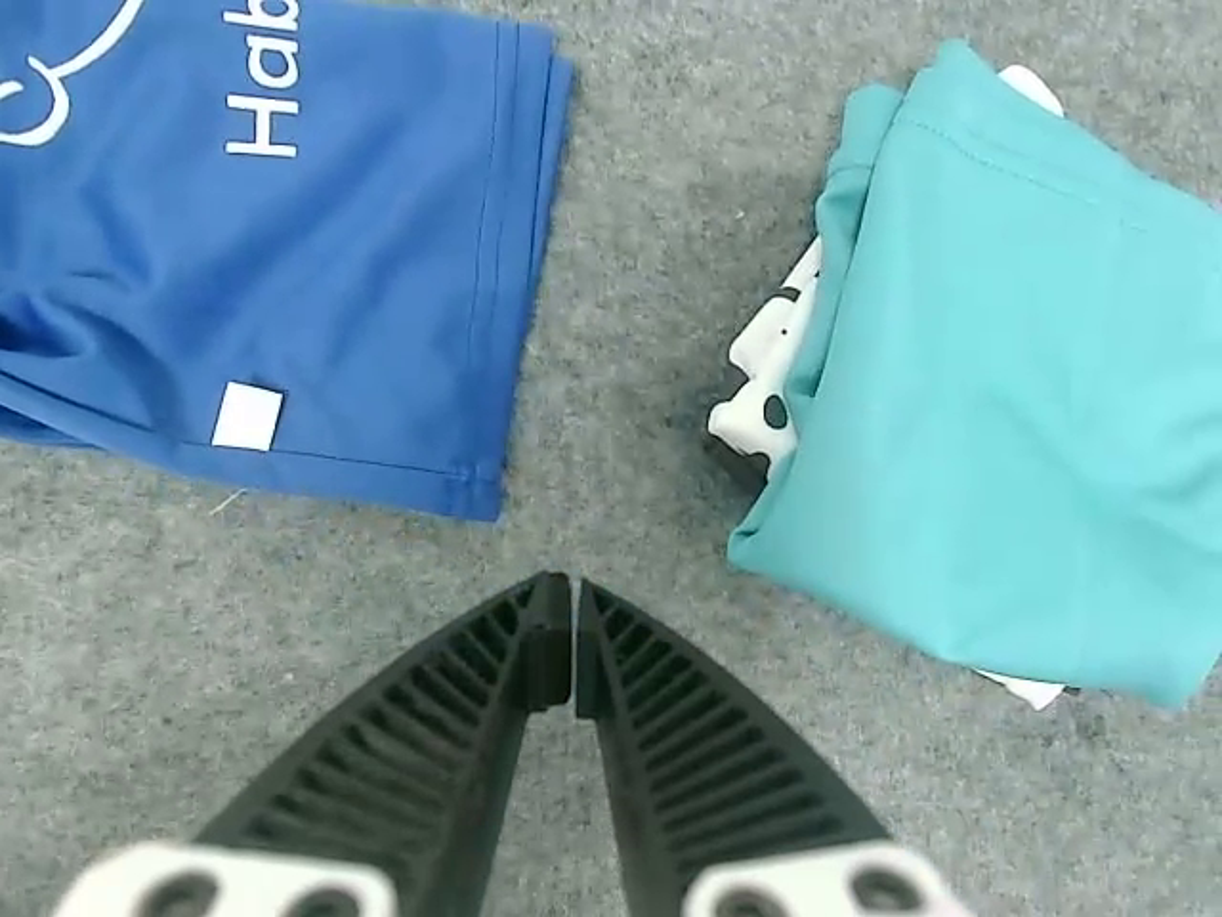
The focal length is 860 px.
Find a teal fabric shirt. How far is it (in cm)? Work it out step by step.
Position in the image: (999, 488)
Endpoints: (958, 661), (1094, 137)
Size in the image = √((1094 − 958)² + (661 − 137)²) = 541 px
Actual size ≈ 16.1 cm
Depth = focal length × actual size / size in the image = 860 × 16.1 / 541 = 25.6 cm
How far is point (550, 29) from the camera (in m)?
0.283
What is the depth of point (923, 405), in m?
0.245
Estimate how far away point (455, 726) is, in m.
0.099
